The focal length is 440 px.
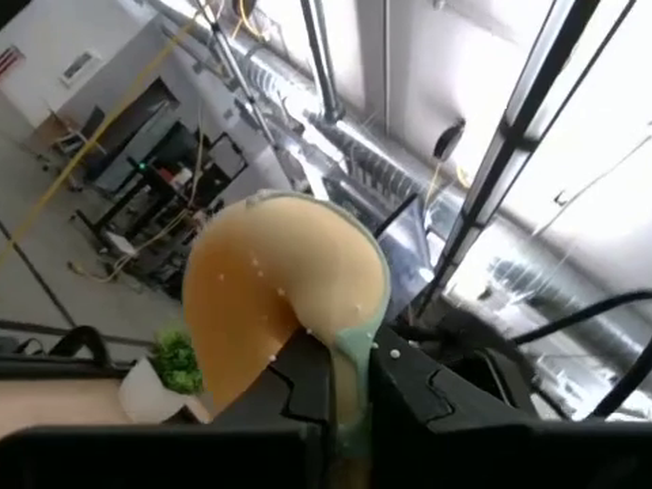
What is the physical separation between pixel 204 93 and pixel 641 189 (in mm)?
4330

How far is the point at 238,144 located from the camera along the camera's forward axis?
5179 millimetres

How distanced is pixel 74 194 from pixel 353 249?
572.0 cm

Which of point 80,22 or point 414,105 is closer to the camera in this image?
point 414,105

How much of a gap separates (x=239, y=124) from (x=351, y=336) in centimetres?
538.1

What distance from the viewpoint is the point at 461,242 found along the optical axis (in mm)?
3514

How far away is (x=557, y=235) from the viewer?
372.4cm

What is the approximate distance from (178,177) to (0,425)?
14.555 feet

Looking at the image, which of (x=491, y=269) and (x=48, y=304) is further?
(x=491, y=269)

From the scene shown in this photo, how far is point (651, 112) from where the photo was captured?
2425 mm

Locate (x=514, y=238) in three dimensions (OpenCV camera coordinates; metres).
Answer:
(1.567, -0.049, 3.805)

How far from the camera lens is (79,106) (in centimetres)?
516.7

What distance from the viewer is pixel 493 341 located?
259mm

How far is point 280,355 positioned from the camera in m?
0.080

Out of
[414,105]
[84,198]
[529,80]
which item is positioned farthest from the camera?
[84,198]

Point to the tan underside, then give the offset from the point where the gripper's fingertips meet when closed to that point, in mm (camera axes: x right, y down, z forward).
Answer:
[277, 294], offset (-13, -9, -11)

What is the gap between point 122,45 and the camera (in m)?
5.192

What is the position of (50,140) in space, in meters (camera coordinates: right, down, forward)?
(-3.397, -1.284, 5.172)
